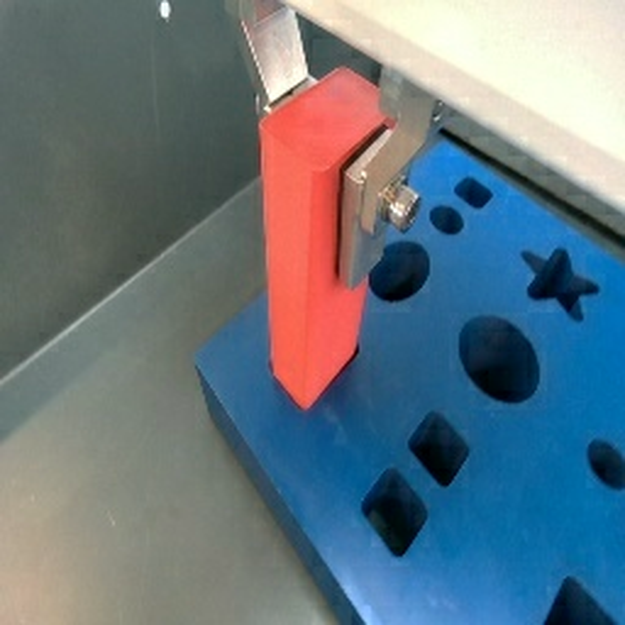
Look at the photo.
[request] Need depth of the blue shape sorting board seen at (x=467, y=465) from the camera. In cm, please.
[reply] 17.4 cm
